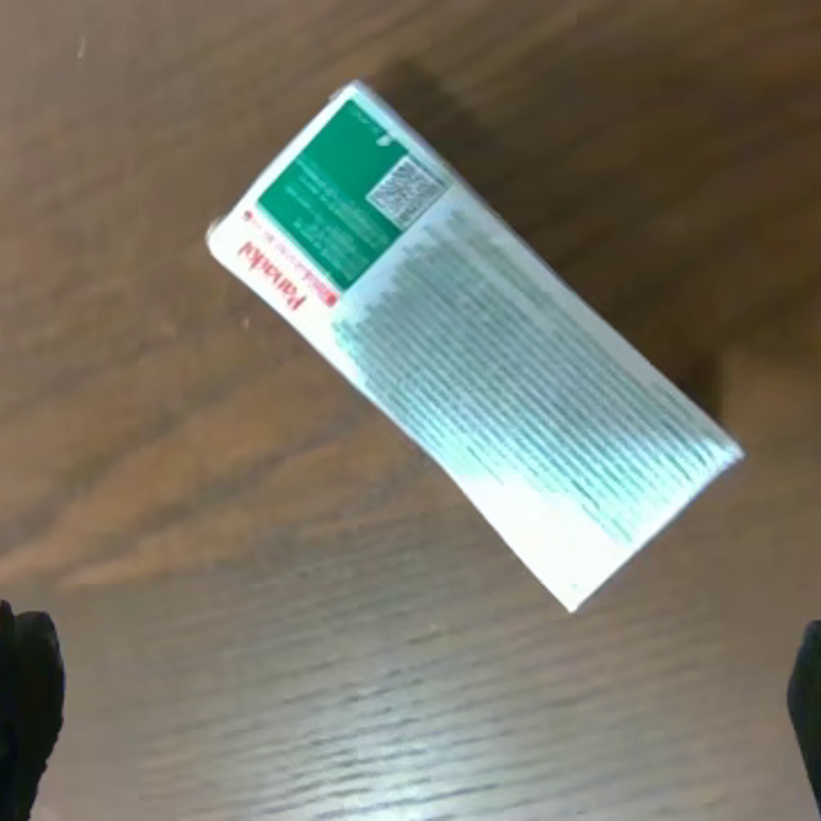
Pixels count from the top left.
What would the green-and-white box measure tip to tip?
Probably 122 mm.
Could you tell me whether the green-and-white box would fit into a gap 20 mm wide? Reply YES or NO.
NO
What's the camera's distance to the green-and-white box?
153 mm from the camera.
